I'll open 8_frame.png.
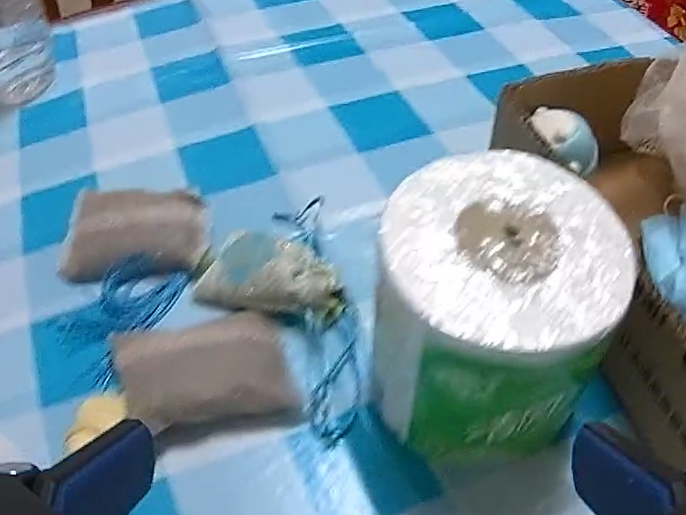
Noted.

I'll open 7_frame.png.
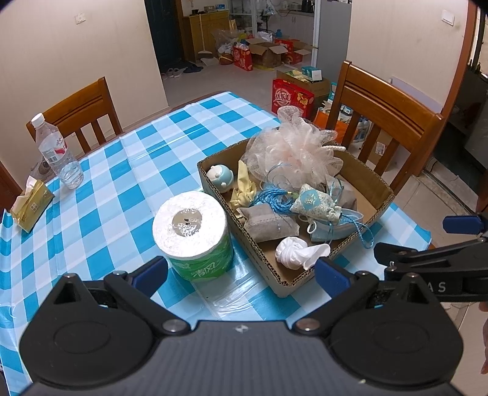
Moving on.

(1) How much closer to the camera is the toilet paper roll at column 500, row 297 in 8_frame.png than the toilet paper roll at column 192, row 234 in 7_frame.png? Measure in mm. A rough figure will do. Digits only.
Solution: 49
